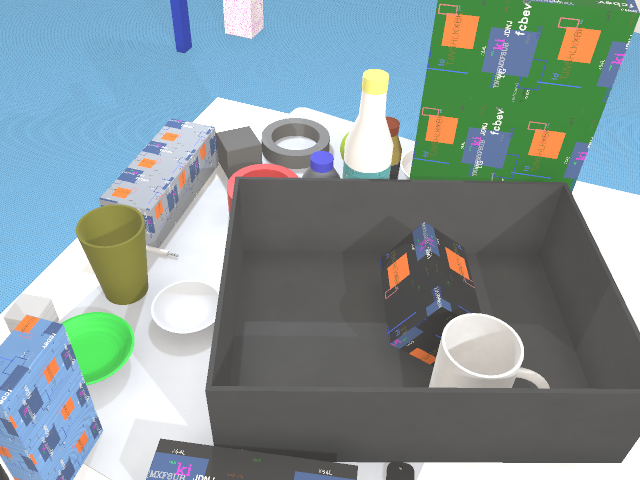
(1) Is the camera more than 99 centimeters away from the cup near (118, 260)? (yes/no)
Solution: no
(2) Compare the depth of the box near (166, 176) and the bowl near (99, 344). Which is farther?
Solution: box
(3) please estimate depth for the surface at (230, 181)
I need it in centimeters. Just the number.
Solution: 86.7
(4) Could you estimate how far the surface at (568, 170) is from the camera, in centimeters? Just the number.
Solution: 78.8
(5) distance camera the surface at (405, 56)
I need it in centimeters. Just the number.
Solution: 306.1
